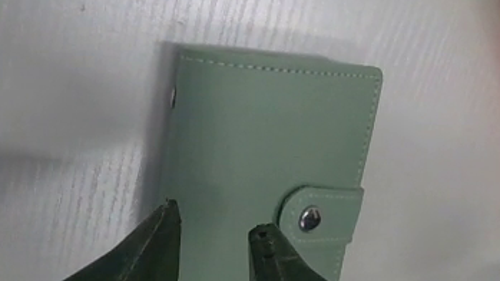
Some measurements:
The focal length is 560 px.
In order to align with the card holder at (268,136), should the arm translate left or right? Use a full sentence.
To line up with the card holder, the gripper must shift right.

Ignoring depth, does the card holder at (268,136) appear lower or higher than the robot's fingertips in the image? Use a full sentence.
The card holder at (268,136) is higher in the image.

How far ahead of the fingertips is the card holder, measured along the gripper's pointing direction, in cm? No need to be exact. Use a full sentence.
Only counting the approach direction, the card holder is forward of the fingertip plane by 4 cm.

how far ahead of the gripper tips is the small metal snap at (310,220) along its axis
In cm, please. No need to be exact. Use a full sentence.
In the pointing direction, the distance still to close between the jaws and the small metal snap at (310,220) is 3 cm.

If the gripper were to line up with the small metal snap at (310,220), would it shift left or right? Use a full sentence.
The small metal snap at (310,220) lies to the gripper's right.

